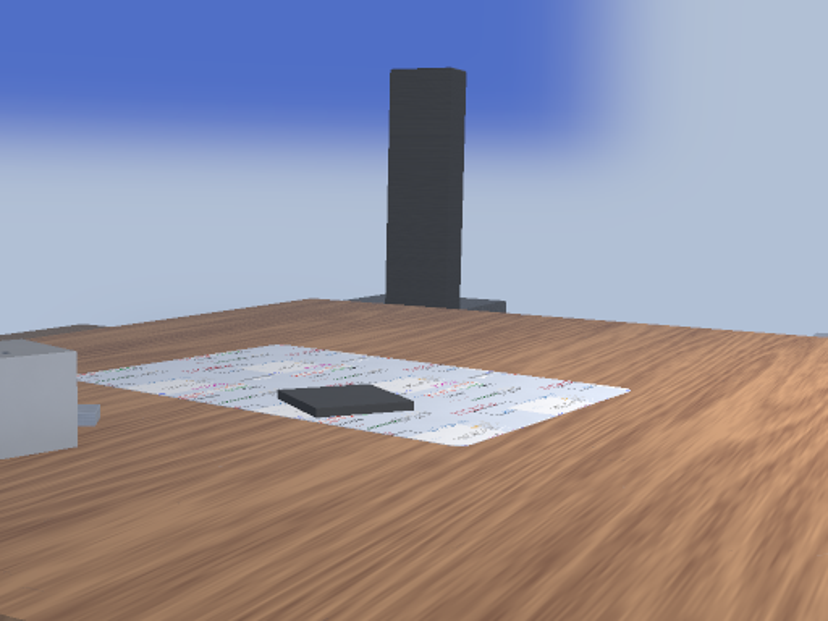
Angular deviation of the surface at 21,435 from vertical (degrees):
0
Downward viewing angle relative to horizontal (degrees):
6
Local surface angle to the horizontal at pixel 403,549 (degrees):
0
